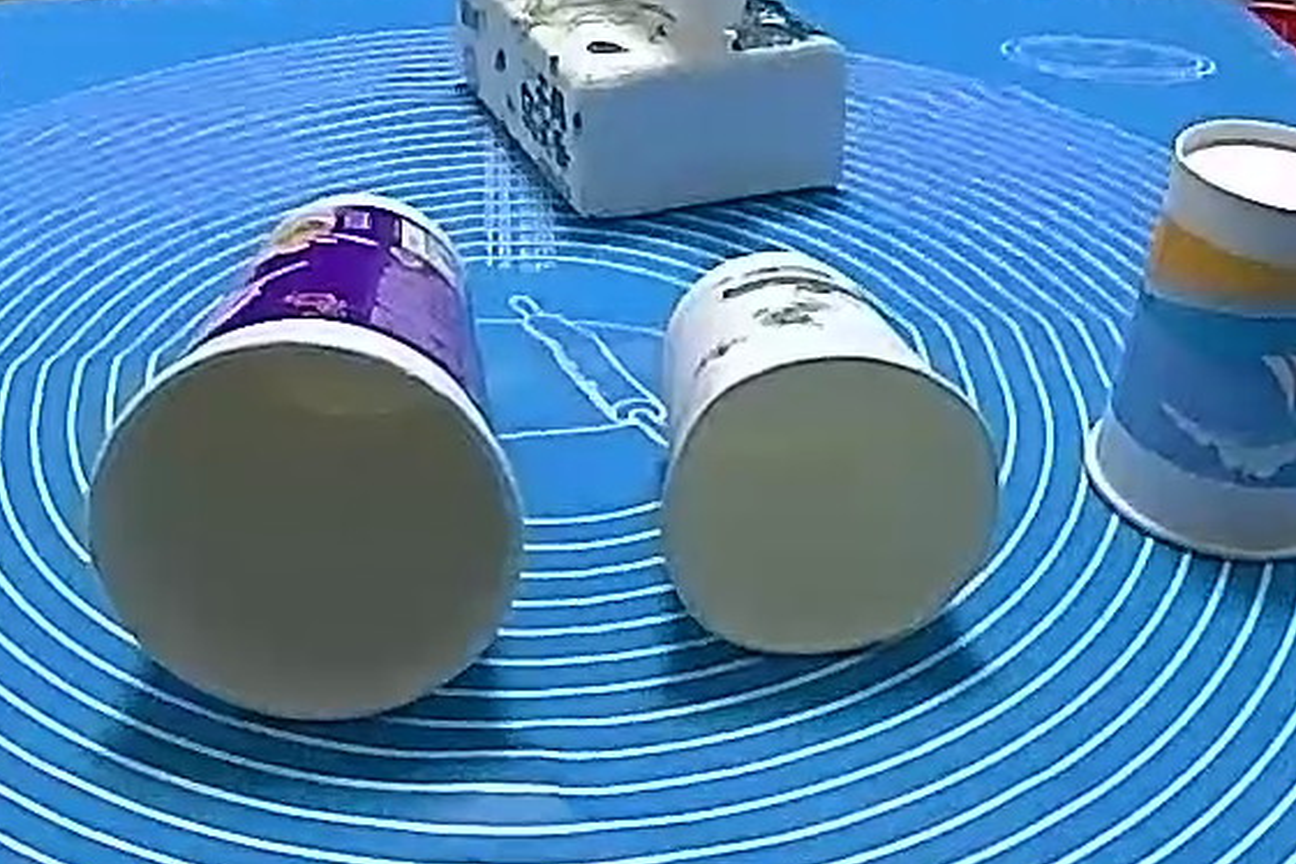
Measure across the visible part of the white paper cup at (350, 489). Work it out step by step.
True span ≈ 7.6 cm
Edges: (184, 354), (503, 613)
Apparent span = sqrt((503 - 184)^2 + (613 - 354)^2) = 411 px
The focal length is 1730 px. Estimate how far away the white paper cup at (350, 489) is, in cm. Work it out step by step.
Depth = focal length * true span / apparent span = 1730 * 7.6 / 411 = 32.0 cm
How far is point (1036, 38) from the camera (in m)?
0.651
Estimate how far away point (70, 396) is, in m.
0.444
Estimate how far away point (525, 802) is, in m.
0.317
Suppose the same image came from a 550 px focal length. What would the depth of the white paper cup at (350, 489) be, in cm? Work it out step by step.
Depth = focal length * true span / apparent span = 550 * 7.6 / 411 = 10.2 cm
